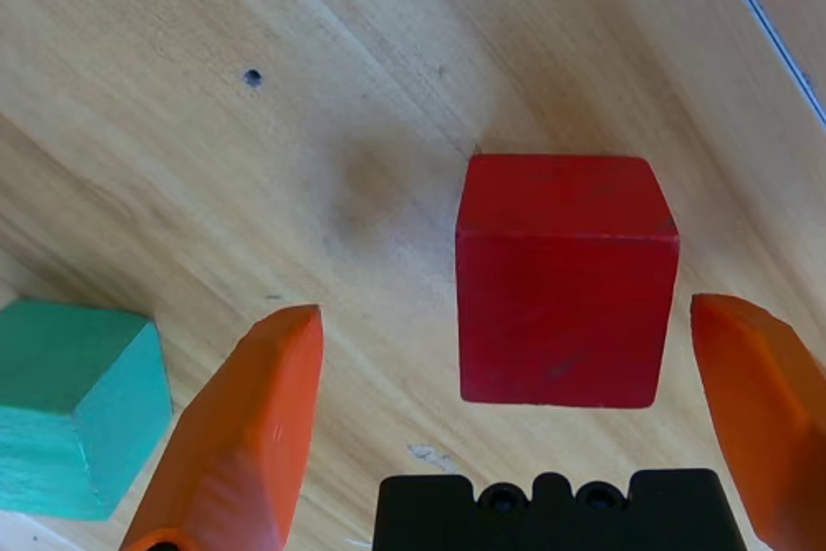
Prompt: What gripper opening do I need for the red cube near (565, 280) in metres? Just the number.
Response: 0.04

Prompt: Depth of the green cube near (45, 409) from the viewer in metres? Just the number.
Response: 0.15

Prompt: What's the distance between the red cube near (565, 280) and the green cube near (45, 409) in metres? Just the number.
Response: 0.12

Prompt: What's the distance to the red cube near (565, 280) from the camera position in metres? Just the number.
Response: 0.12

